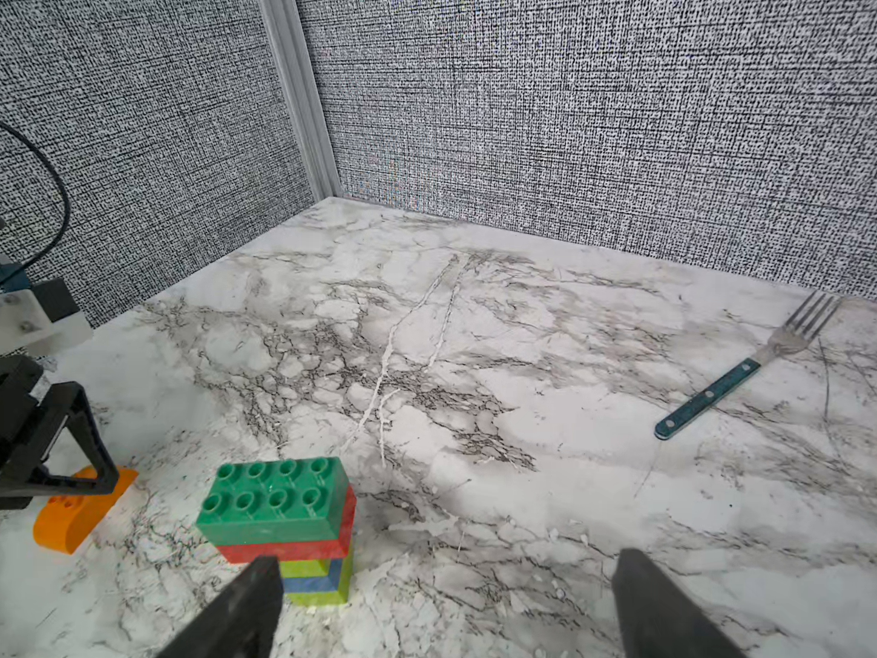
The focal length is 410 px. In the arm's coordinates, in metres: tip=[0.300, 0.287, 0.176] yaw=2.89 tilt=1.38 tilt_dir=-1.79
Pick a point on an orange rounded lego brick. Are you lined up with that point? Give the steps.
Orange rounded lego brick: pixel (79, 509)
Going straight down, the gripper lands: below the image
Gap right in the image ≈ -0.288 m
Gap up in the image ≈ 0.120 m
Image right, in the arm's axes = (cos(yaw), sin(yaw)) = (cos(2.89), sin(2.89)) = (-0.969, 0.249)
Image up, in the arm's axes = (-sin(yaw), cos(yaw)) = (-0.249, -0.969)
Move = gap right * image right + gap up * image up = -0.288 * (-0.969, 0.249) + 0.120 * (-0.249, -0.969) = (0.249, -0.188) m
Goal = tip + move = (0.300, 0.287) + (0.249, -0.188) = (0.549, 0.099) m
Distance to move = sqrt(0.249^2 + (-0.188)^2) = 0.312 m
Lined up (within 0.02 m)? 0.312 >= 0.02, so no
